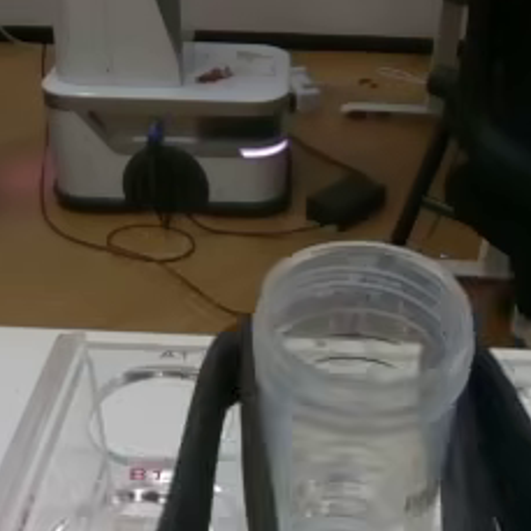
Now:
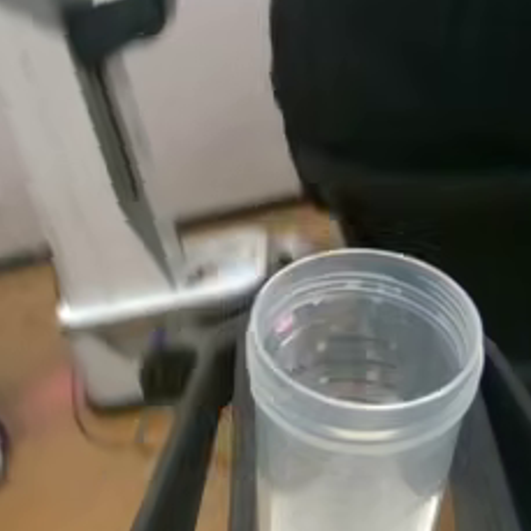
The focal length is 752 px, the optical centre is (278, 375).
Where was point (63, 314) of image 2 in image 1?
[49, 81]
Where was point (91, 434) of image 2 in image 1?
[57, 227]
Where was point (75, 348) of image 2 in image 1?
[55, 122]
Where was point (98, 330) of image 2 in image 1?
[87, 106]
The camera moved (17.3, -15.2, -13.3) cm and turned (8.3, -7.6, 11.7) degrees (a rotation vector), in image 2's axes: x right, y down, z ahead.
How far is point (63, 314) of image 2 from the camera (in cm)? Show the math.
Same point in image 1: (49, 81)
Lens distortion: small
With the camera's turn undone = (49, 81) rotated by (-8.3, 7.6, -11.7) degrees = (121, 246)
Shift in y = 246 − 314 = -68 px
Pixels from centre = 246 − 375 = -129 px
Depth = (focal length × move down − pixels from centre × move ahead) ÷ shift = (752 × (-15.2) − (-129) × (-13.3)) ÷ (-68) = (-11430.4 − 1715.7) ÷ (-68) = -13146.1 ÷ (-68) = 193.3 cm
